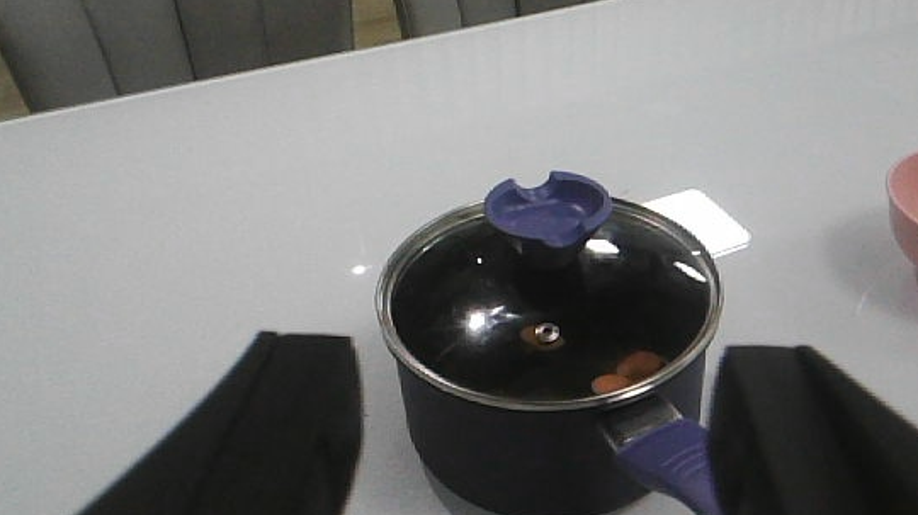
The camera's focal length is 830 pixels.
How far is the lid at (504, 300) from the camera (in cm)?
41.4
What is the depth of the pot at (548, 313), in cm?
37.4
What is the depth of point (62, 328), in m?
0.541
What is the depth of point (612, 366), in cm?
37.1
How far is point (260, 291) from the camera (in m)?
0.565
